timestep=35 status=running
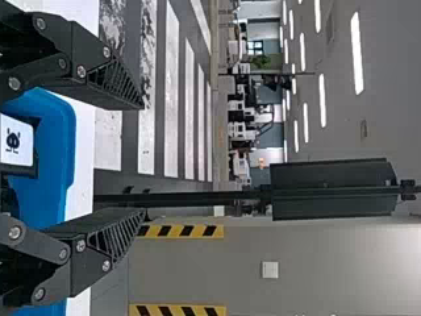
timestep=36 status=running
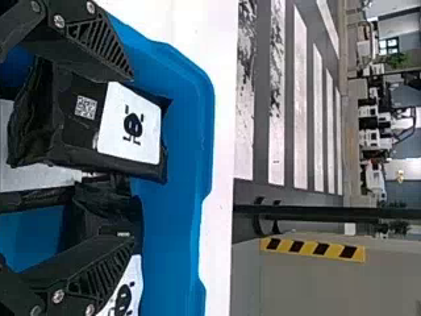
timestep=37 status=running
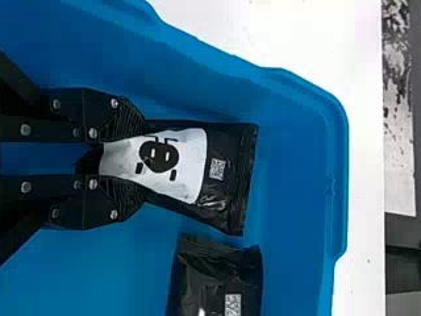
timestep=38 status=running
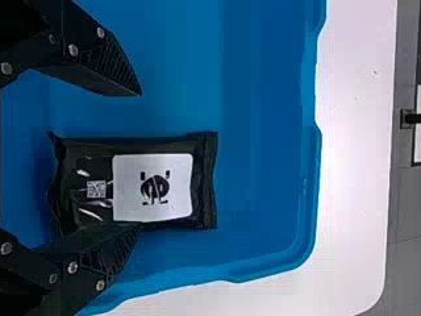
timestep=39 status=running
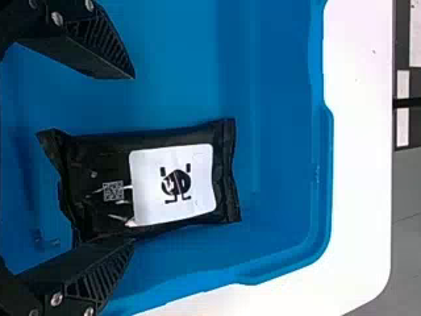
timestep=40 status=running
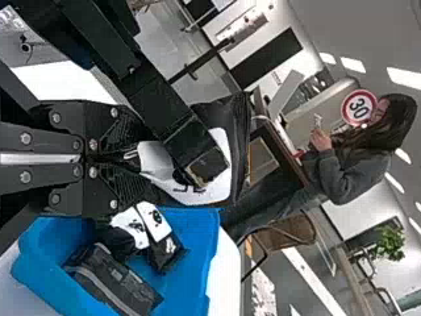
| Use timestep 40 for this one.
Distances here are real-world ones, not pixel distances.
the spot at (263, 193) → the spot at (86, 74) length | 1.0 m |
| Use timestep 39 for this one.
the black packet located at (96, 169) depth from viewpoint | 0.2 m |
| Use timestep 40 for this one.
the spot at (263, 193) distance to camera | 1.4 m |
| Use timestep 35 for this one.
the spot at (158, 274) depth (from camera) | 2.4 m |
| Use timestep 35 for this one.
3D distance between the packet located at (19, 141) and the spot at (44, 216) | 0.1 m |
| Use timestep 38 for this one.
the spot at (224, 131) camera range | 0.3 m |
